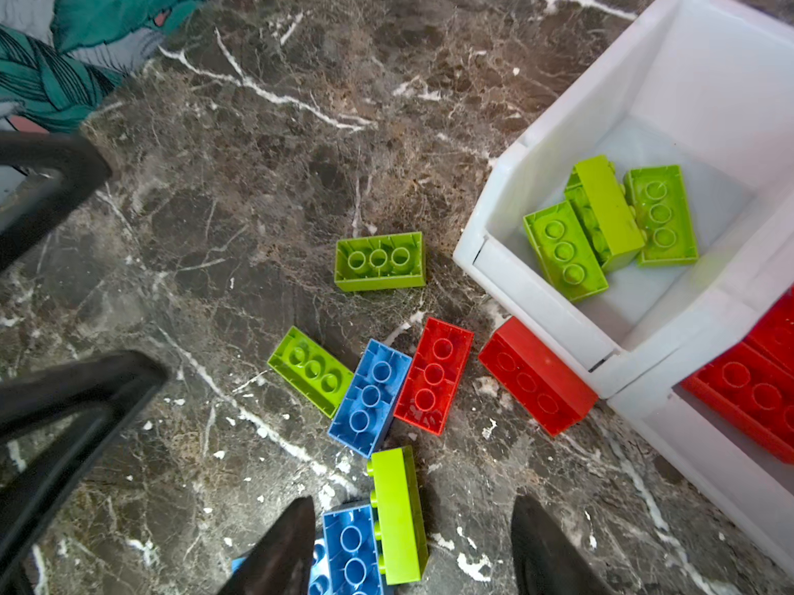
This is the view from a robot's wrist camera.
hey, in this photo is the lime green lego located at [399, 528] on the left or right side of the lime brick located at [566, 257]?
Left
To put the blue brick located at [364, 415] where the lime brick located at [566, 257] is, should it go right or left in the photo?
Right
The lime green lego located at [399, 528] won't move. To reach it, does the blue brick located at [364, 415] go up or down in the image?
Down
